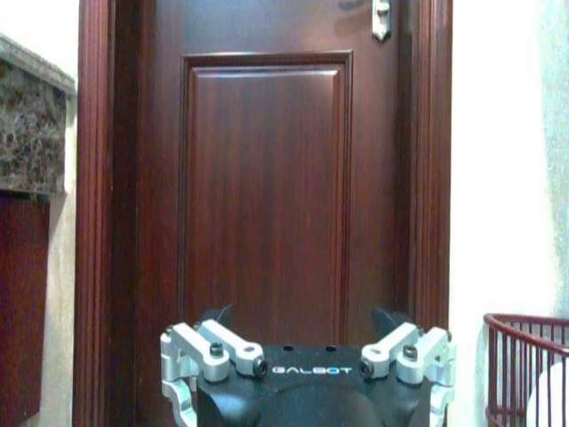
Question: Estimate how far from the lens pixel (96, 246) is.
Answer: Depth: 64.1 cm.

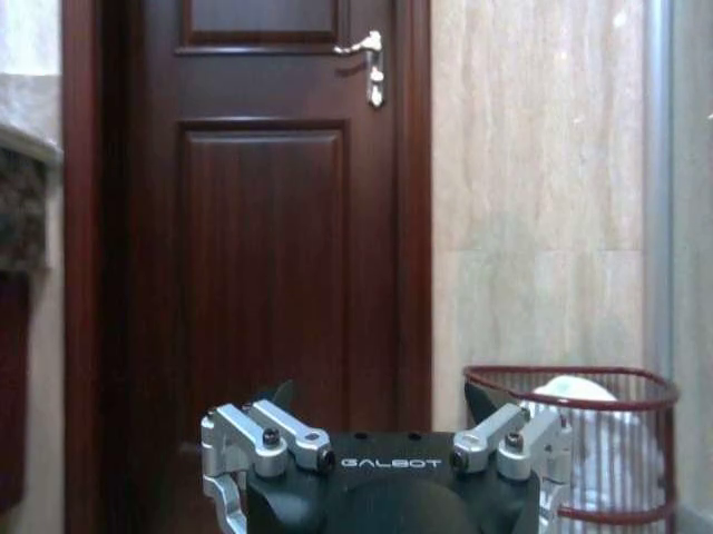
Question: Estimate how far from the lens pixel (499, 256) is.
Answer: Depth: 81.1 cm.

